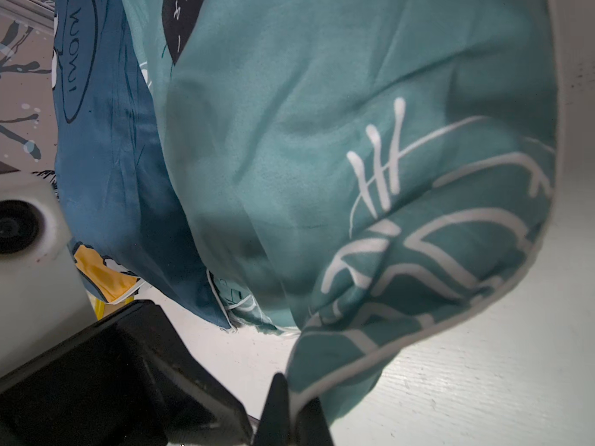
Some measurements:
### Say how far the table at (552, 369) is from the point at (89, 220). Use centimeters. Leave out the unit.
49.1

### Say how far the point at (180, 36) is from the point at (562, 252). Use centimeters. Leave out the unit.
27.9

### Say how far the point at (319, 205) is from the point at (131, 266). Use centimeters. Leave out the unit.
32.5

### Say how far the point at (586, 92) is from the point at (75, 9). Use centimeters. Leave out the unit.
55.5

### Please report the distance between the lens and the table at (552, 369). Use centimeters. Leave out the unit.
19.2

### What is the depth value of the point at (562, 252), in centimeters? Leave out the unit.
19.1

